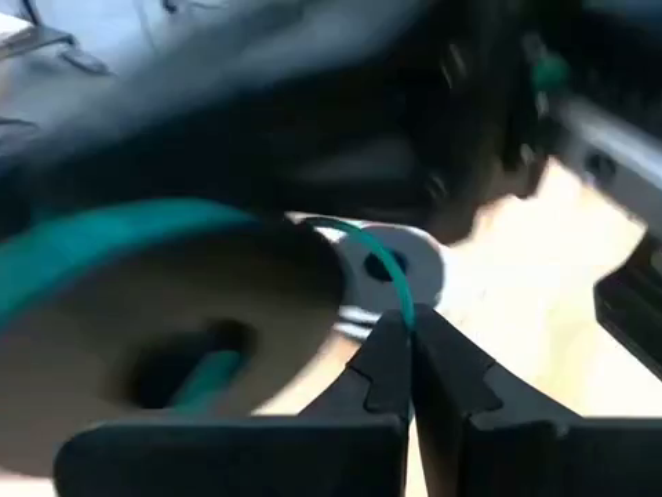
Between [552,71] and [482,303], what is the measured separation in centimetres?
21.0

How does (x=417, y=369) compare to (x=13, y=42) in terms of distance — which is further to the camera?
(x=13, y=42)

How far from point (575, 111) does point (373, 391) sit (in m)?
0.061

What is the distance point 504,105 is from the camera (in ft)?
0.256

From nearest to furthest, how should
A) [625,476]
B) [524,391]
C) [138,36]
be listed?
[625,476], [524,391], [138,36]

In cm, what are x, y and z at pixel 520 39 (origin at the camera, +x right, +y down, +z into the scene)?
(3.2, -3.5, 7.2)

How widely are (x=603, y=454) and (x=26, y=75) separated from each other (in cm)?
282.3

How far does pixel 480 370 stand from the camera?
0.228 feet

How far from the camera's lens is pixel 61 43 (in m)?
2.351

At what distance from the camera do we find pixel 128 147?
0.241 feet

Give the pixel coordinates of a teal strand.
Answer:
[389,269]

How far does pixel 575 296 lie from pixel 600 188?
0.224 m

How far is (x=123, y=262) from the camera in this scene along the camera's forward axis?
0.235ft

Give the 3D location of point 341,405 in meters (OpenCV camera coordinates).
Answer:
(0.001, 0.021, 0.060)

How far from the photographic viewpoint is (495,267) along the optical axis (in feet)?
0.954

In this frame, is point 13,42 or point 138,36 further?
point 138,36

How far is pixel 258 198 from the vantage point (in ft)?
0.280

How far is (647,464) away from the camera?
3.3cm
